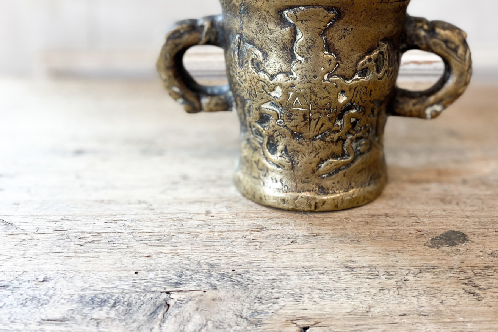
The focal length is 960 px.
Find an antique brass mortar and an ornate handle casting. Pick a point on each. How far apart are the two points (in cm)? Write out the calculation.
Antique brass mortar: pixel (312, 57), depth ≈ 43.1 cm
Ornate handle casting: pixel (453, 68), depth ≈ 46.2 cm
Offset in the image plane ≈ 6.8 cm
Depth offset = 46.2 - 43.1 = 3.1 cm
Total distance = sqrt(offset in the image plane^2 + depth offset^2) = sqrt(6.8^2 + 3.1^2) = 7.5 cm
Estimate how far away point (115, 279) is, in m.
0.394
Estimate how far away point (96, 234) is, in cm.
43.3
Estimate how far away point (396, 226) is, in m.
0.438
